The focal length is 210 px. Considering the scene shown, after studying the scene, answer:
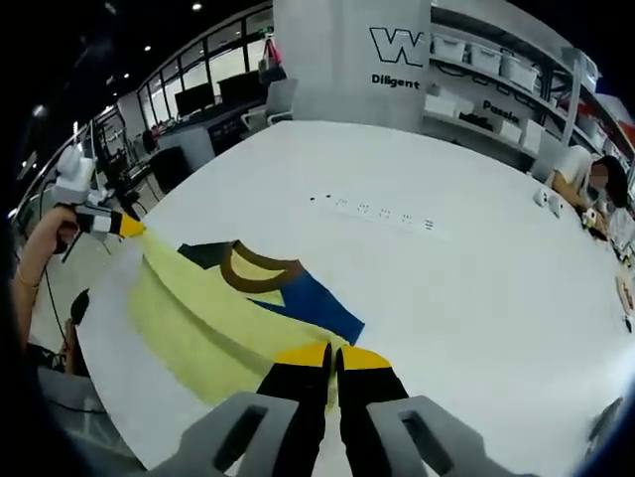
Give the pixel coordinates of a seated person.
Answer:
(586, 194)

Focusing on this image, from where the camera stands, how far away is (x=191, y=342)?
0.187m

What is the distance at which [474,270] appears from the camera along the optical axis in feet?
0.905

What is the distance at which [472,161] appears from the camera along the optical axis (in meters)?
0.564

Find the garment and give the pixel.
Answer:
(213,313)

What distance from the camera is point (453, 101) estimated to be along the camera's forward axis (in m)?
1.227

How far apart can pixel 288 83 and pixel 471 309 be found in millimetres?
2232

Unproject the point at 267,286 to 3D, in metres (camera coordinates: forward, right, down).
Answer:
(0.271, -0.082, 0.051)

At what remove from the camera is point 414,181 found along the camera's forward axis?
0.448 m

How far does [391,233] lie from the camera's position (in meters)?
0.336

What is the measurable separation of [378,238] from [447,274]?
12.5 cm

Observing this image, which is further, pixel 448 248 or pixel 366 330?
pixel 448 248

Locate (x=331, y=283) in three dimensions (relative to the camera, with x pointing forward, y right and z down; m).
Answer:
(0.277, 0.005, 0.046)

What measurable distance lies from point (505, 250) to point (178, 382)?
22.52 inches

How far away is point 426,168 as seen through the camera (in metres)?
0.498

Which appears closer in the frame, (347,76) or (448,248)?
(448,248)

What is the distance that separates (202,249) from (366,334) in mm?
299

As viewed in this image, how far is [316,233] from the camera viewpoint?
342mm

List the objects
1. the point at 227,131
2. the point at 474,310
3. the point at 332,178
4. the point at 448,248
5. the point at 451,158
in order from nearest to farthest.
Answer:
the point at 474,310, the point at 448,248, the point at 332,178, the point at 451,158, the point at 227,131
